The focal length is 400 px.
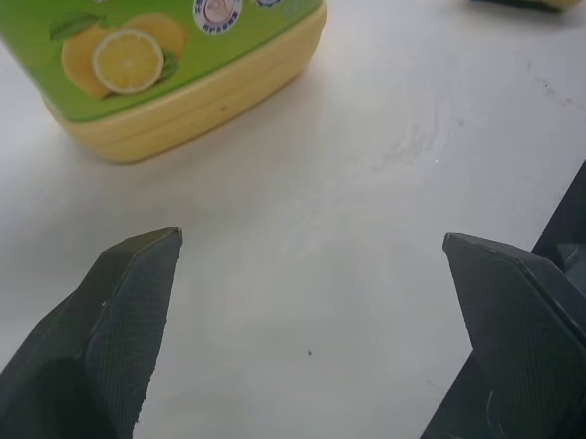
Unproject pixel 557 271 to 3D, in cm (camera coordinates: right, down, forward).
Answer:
(4.8, 0.9, 7.1)

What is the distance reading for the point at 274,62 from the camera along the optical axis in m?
0.199

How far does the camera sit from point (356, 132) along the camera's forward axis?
220 millimetres

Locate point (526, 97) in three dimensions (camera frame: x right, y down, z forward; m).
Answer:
(0.135, -0.071, 0.227)

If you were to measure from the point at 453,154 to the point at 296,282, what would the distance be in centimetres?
11.0

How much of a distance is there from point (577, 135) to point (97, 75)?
0.777 ft

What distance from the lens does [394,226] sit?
0.185 metres

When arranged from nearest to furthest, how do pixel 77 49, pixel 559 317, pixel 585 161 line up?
pixel 559 317
pixel 77 49
pixel 585 161

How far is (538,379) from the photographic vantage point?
64 millimetres

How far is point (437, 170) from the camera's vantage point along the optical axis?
203mm

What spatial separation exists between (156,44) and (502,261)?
0.147 m

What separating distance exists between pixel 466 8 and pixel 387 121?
12.4 cm

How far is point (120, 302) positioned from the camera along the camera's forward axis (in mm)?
64

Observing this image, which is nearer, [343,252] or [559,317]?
[559,317]

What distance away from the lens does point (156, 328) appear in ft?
0.269

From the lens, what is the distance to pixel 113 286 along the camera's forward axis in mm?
64

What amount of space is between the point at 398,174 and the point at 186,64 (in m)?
0.115

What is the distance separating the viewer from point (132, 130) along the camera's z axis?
180mm

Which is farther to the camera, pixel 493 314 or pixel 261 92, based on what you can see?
pixel 261 92

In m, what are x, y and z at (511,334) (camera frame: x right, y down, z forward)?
(0.040, 0.021, 0.071)

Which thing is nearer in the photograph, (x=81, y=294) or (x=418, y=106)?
(x=81, y=294)

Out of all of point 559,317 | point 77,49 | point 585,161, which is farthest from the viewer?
point 585,161

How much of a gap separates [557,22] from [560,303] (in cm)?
26.9
